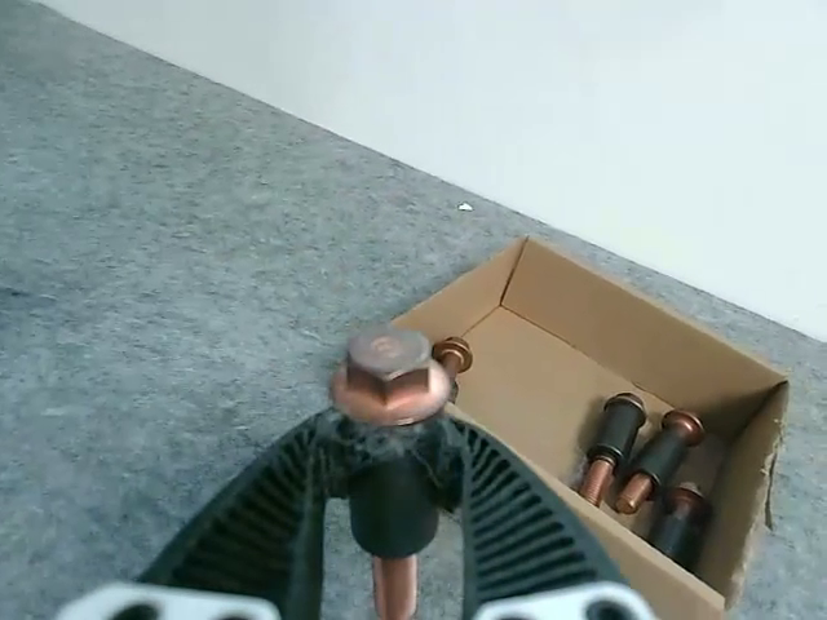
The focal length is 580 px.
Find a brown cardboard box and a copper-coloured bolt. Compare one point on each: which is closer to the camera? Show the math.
Brown cardboard box: pixel (564, 339), depth ≈ 34.7 cm
Copper-coloured bolt: pixel (662, 455), depth ≈ 27.0 cm
Compare the depths: 27.0 < 34.7
Closer: copper-coloured bolt
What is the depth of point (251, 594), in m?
0.078
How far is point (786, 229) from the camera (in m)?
0.406
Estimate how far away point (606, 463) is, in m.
0.265
